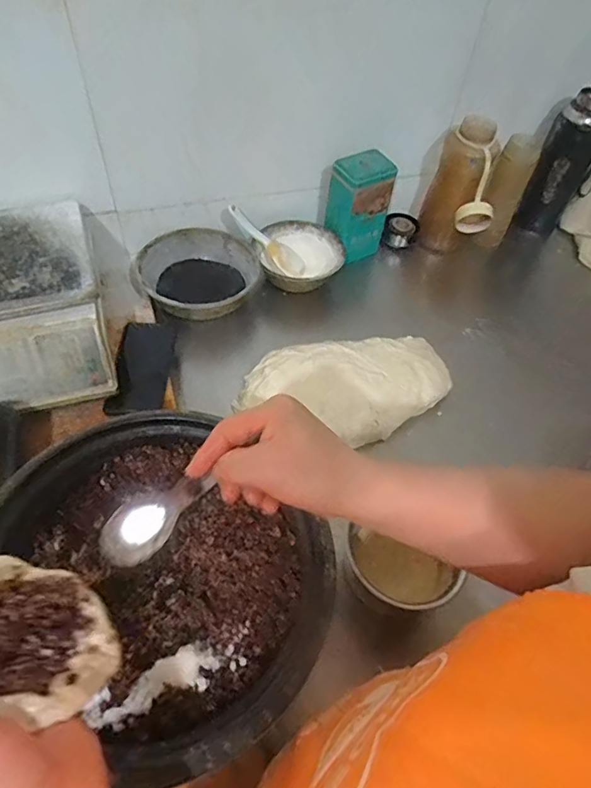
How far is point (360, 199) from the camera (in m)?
0.80
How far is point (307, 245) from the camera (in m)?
0.82
